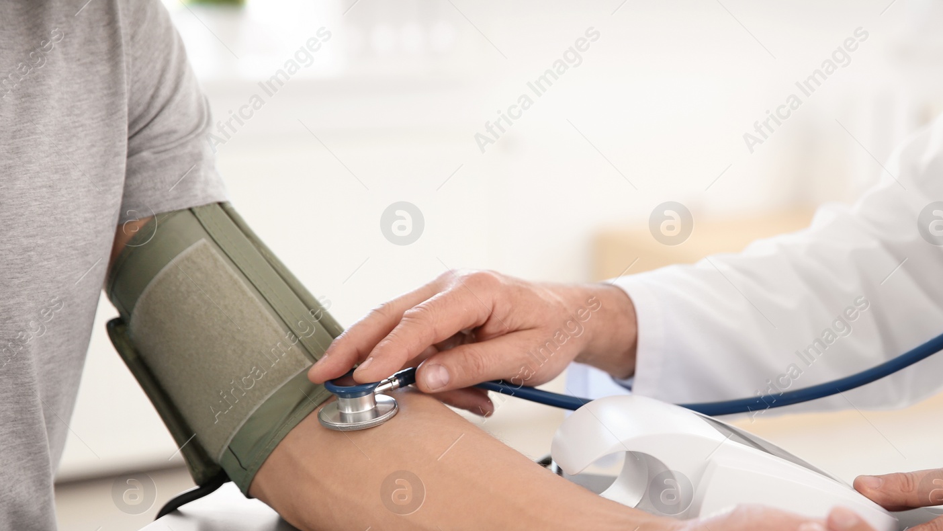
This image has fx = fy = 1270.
From the image, the width of the blood pressure cuff seen at <218, 339> is estimated at 13.2 cm.
